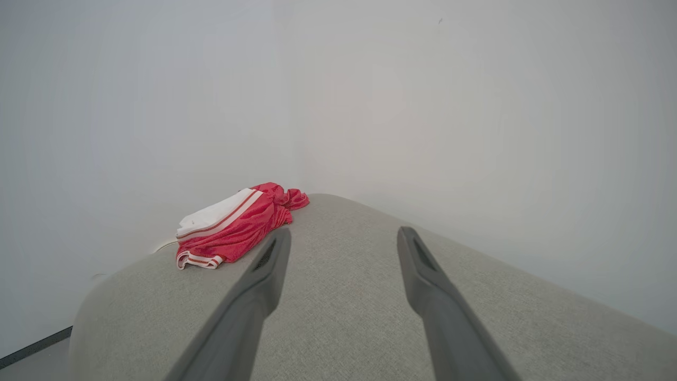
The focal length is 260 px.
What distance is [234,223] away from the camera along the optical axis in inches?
16.74

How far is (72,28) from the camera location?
570 mm

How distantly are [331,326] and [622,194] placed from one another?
43.5 cm

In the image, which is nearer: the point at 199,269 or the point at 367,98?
the point at 199,269

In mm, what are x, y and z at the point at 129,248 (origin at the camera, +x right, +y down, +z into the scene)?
(-648, 185, 802)

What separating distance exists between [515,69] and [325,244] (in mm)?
407

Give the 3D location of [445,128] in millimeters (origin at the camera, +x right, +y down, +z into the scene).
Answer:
(210, -117, 502)

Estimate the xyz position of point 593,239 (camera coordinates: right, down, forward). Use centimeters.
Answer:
(39.7, 7.7, 38.9)

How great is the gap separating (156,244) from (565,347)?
101.2cm

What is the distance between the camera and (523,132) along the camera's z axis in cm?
41.3

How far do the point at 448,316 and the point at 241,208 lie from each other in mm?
430

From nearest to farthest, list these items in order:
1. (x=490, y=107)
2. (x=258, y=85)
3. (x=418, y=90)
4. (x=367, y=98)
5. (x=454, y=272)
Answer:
(x=454, y=272) < (x=490, y=107) < (x=418, y=90) < (x=367, y=98) < (x=258, y=85)

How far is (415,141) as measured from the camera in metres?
0.556

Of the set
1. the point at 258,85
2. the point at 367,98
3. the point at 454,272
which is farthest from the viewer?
the point at 258,85

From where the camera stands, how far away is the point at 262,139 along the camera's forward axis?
0.951m

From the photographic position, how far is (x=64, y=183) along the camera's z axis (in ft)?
2.153

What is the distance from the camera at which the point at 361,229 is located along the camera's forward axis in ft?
1.563

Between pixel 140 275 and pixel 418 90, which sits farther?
pixel 418 90

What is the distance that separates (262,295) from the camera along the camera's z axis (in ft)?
0.271

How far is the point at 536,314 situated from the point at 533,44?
1.215ft

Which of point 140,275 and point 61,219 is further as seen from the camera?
point 61,219

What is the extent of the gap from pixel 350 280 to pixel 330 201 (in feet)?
0.863

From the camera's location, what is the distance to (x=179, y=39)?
2.292 feet
